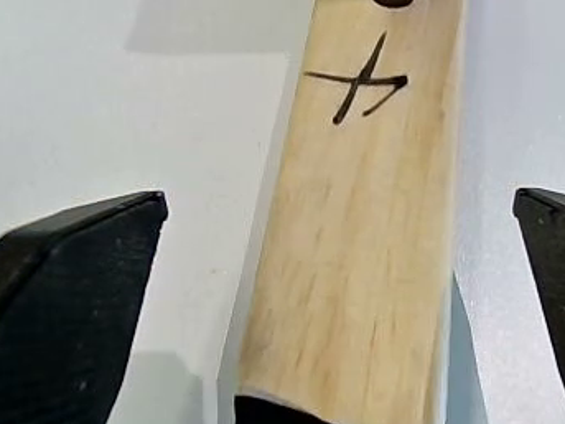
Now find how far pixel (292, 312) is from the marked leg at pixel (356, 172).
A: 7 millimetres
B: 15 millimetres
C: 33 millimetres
C
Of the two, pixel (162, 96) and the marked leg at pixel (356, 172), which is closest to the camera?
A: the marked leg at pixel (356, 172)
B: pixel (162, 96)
A
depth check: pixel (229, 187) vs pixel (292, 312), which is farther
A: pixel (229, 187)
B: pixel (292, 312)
A
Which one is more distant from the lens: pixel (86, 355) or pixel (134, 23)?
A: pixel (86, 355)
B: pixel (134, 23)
B
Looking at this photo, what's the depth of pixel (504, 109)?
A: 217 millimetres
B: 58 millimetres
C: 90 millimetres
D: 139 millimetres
D
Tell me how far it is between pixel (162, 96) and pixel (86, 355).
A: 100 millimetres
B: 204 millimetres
A
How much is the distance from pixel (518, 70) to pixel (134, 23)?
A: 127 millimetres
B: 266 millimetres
A
